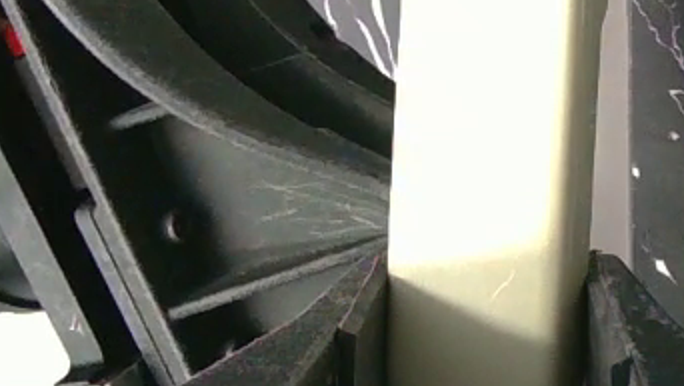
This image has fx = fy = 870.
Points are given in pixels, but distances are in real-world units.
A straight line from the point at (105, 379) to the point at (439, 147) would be 10 cm long.
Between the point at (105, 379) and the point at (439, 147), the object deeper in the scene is the point at (105, 379).
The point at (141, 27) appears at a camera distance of 17 cm.
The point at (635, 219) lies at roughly 23 cm from the camera.
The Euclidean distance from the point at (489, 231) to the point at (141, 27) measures 9 cm.
